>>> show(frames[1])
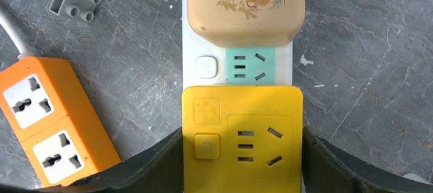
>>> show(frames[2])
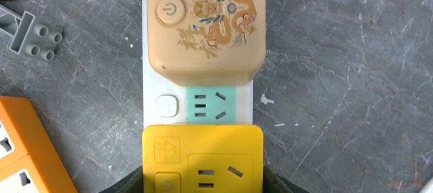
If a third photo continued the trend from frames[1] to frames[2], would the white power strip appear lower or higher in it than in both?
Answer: Lower
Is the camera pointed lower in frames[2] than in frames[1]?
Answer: No
